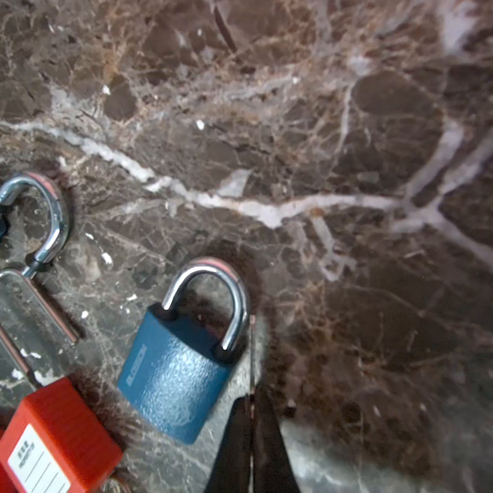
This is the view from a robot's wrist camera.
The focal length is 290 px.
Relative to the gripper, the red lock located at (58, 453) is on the left.
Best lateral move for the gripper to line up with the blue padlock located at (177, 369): left.
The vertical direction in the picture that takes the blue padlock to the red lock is down.
